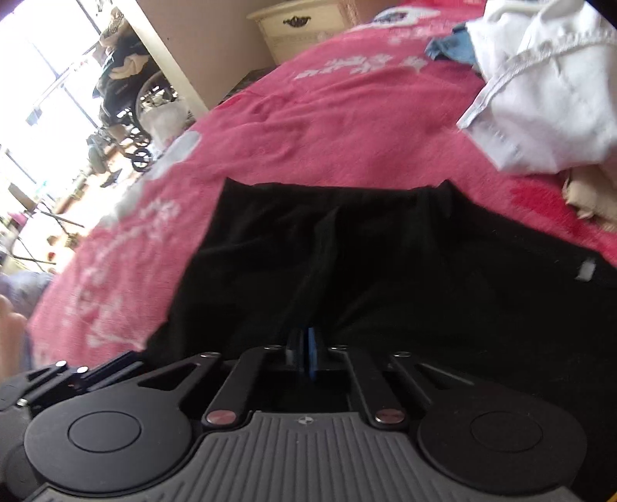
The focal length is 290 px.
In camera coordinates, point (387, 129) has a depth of 23 centimetres.
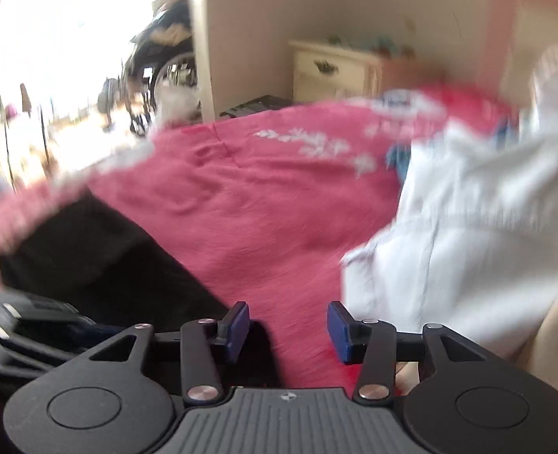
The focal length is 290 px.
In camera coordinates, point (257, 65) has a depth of 123 centimetres.
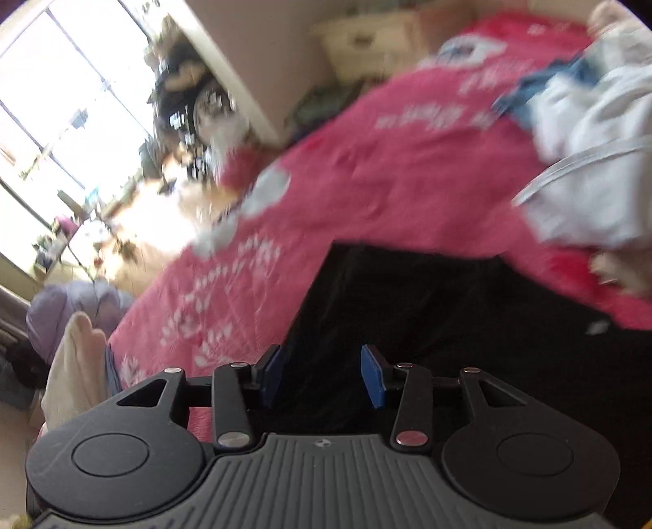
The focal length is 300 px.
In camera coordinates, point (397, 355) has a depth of 24 centimetres.
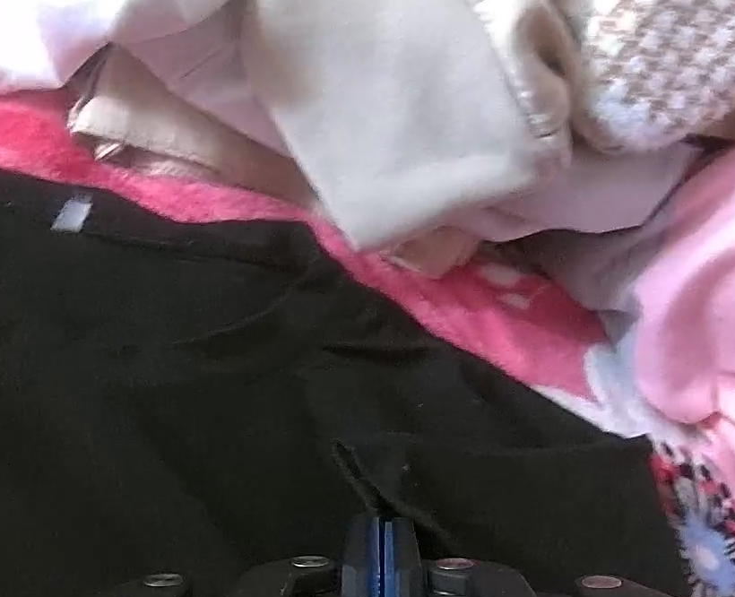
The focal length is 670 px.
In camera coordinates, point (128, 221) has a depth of 22 centimetres.
